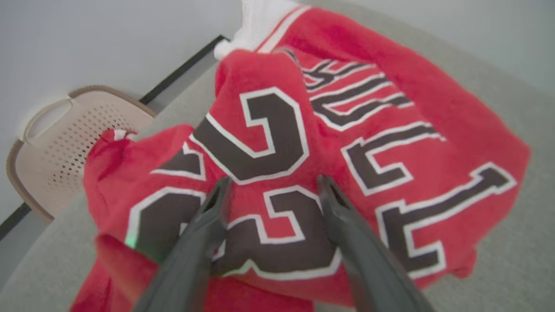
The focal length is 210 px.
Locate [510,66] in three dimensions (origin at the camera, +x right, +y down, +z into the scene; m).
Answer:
(0.350, -0.130, 0.295)

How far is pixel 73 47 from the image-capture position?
1.139 feet

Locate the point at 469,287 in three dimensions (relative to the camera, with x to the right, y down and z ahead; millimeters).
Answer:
(135, 94, 140)

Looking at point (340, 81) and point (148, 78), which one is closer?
point (340, 81)

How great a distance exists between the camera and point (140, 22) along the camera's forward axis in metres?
0.41

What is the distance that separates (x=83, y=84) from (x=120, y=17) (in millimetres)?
148

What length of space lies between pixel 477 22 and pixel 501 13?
0.03 meters

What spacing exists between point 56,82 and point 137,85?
0.14 metres

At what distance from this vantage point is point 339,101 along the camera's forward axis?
15.7cm

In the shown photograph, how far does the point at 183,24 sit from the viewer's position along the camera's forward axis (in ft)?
1.56

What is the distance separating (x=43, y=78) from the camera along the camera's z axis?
1.106 feet

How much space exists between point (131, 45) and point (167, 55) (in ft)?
0.27

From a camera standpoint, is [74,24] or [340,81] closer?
[340,81]

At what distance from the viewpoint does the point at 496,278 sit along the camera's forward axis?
142mm

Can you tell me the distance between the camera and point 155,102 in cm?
53.8

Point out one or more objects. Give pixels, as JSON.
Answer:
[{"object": "pale laundry basket", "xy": [65, 143]}]

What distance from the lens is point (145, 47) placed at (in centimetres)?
44.2
